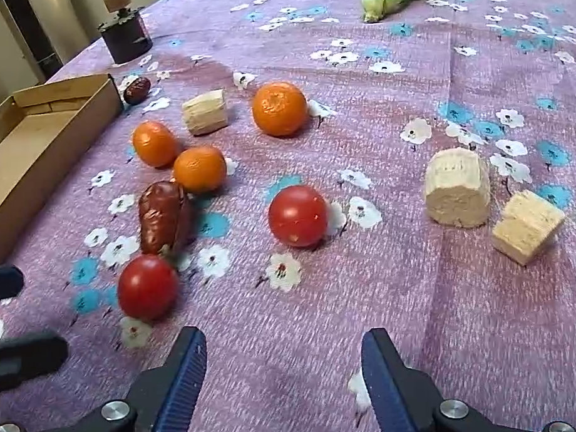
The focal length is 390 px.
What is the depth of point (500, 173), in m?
0.188
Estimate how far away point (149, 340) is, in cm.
17.9
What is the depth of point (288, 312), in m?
0.175
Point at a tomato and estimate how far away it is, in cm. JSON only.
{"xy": [297, 211], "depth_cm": 18.1}
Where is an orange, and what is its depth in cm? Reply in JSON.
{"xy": [277, 109], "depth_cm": 23.6}
